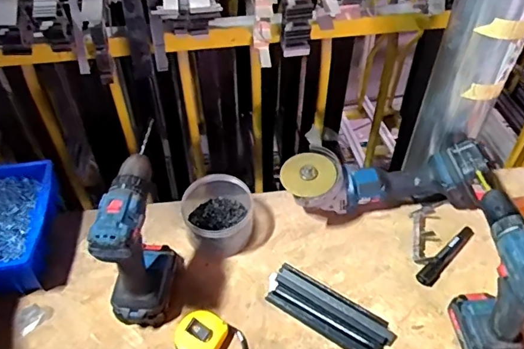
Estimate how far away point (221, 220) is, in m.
0.745
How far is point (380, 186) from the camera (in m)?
0.748
